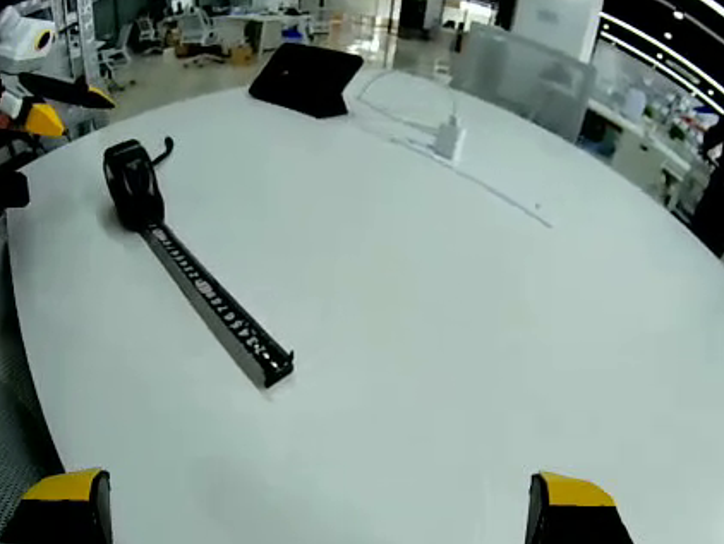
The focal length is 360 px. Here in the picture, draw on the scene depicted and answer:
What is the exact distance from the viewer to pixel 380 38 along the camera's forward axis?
446.2 cm

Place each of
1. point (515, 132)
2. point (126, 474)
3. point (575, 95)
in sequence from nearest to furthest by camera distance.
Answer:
point (126, 474) → point (515, 132) → point (575, 95)

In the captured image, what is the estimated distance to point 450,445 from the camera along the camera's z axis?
0.216 m

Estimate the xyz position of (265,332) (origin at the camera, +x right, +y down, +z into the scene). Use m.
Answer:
(-0.069, 0.043, 0.249)

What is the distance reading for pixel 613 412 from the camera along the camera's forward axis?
0.248 meters

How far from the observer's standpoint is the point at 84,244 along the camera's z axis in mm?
300

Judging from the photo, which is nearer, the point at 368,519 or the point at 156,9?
the point at 368,519

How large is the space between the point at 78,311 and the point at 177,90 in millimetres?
3553

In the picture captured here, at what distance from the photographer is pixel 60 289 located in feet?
0.830

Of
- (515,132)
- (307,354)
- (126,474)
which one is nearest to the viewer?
(126,474)

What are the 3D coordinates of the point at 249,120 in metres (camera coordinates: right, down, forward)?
(-0.179, -0.254, 0.546)

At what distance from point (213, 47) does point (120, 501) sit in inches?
196.36

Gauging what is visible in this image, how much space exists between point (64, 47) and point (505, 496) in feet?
5.513

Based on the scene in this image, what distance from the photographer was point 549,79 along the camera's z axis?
0.939 meters

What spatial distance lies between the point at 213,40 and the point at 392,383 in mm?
4959

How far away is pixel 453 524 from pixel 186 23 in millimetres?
5298

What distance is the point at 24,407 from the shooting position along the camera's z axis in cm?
17.5

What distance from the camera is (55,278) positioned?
0.261 meters

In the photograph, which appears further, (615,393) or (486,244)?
(486,244)

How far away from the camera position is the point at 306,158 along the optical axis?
45.8 cm

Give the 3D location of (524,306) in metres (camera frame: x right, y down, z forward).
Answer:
(0.154, 0.030, 0.320)

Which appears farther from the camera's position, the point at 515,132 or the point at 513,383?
the point at 515,132

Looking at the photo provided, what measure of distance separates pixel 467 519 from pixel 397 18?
6.195 m
